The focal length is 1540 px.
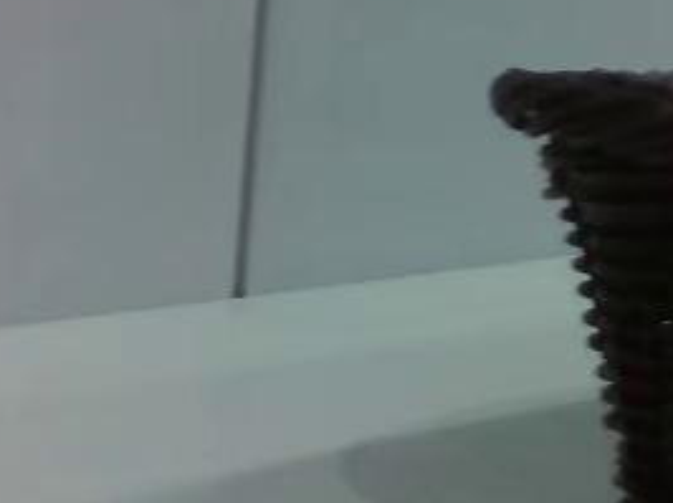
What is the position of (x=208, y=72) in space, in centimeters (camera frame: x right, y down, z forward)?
(-4.6, -6.5, 55.6)

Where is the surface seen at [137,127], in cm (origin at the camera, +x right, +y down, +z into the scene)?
(-7.1, -4.4, 54.8)

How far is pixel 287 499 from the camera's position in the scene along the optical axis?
447mm

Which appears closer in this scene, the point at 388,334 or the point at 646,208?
the point at 646,208

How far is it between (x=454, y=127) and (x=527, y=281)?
81mm

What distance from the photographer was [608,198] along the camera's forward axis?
379 mm

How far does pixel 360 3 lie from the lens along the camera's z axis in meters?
0.58

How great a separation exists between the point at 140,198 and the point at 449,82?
5.59 inches

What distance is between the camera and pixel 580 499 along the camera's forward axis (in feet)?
1.54

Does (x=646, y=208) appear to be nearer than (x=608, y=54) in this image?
Yes

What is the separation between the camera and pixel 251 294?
60.6 cm

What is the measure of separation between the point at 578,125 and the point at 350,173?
23.8 cm

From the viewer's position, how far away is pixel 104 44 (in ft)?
1.73

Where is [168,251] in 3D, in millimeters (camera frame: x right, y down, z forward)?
(-63, 0, 573)

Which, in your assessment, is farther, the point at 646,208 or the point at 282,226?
the point at 282,226

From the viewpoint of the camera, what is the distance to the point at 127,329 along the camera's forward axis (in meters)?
0.56

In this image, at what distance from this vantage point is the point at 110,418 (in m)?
0.49

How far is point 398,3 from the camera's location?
594mm

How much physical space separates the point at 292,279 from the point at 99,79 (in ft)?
0.41

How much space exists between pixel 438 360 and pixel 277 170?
9.6 centimetres

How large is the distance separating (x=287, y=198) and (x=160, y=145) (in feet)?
0.21
